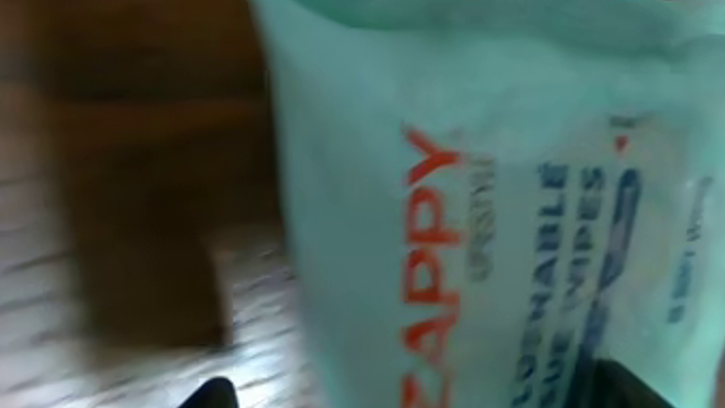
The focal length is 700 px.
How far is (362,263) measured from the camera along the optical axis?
0.094 meters

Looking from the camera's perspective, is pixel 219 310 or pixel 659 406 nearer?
pixel 659 406

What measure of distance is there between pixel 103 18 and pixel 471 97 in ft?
0.166

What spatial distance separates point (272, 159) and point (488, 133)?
0.108ft

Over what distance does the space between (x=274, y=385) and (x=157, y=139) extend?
43mm

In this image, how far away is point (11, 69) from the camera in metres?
0.094

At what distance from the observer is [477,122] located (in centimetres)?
8.9

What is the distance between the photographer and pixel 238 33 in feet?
0.321

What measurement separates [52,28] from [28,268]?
3.4cm

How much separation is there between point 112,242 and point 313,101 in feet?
0.121

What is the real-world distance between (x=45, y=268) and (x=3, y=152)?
1.7 centimetres

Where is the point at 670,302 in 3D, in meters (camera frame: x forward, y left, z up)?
(0.108, -0.049, -0.016)

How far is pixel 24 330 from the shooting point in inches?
4.08

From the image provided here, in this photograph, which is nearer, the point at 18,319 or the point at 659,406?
the point at 659,406

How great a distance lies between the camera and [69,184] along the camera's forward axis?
99mm

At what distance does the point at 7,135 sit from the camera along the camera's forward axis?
96mm

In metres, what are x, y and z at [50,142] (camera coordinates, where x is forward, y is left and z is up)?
(0.097, 0.043, 0.009)

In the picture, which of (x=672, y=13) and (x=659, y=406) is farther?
(x=672, y=13)

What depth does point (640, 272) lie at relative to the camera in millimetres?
102

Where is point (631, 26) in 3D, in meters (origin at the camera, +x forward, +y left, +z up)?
(0.102, -0.041, 0.027)

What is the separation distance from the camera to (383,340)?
95 mm
